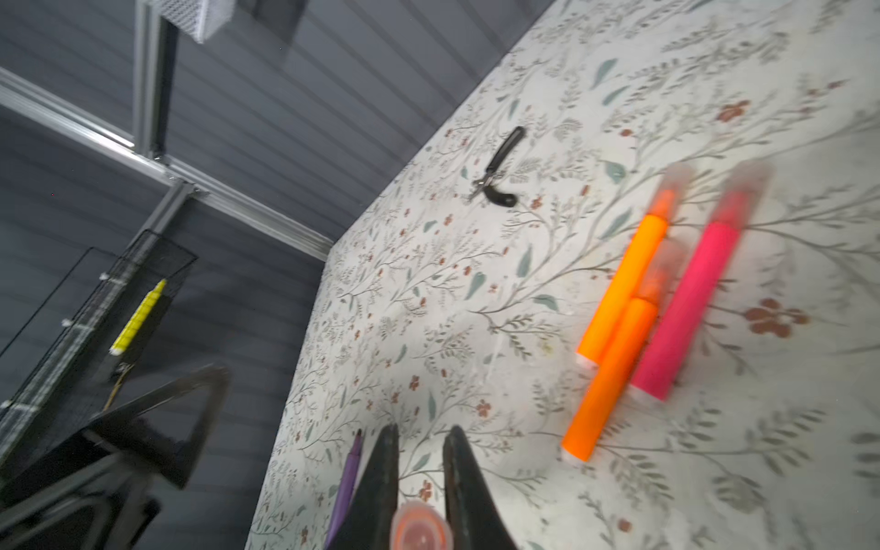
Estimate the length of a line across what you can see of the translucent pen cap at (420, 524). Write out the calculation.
True size ≈ 1.1 cm
Edges: (391, 524), (449, 524)
Apparent size = 449 - 391 = 58 px
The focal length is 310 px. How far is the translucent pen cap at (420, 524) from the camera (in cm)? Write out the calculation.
Depth = focal length · true size / apparent size = 310 · 1.1 / 58 = 5.9 cm
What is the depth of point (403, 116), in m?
0.612
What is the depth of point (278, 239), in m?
0.859
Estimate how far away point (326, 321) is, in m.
0.663
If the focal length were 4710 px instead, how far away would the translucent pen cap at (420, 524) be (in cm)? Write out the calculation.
Depth = focal length · true size / apparent size = 4710 · 1.1 / 58 = 89.3 cm
